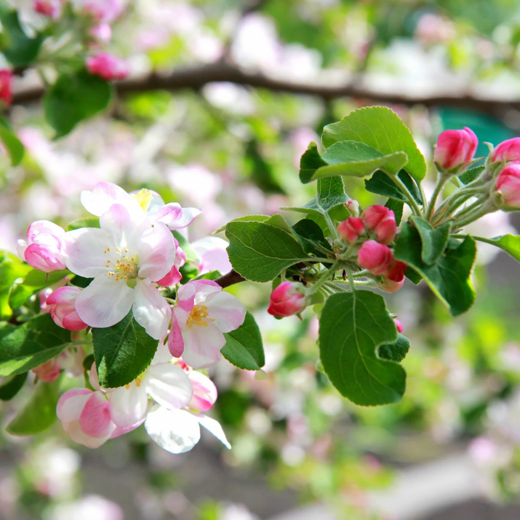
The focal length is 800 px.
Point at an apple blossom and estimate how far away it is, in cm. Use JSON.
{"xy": [123, 269], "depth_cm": 26.2}
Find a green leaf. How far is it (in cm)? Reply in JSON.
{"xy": [360, 348], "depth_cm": 25.0}
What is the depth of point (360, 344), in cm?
25.0
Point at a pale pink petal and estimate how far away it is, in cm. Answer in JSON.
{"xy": [156, 252], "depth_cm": 25.3}
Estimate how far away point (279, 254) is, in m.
0.265
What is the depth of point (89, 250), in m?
0.258
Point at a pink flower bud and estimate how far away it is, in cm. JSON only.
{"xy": [44, 246], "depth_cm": 25.9}
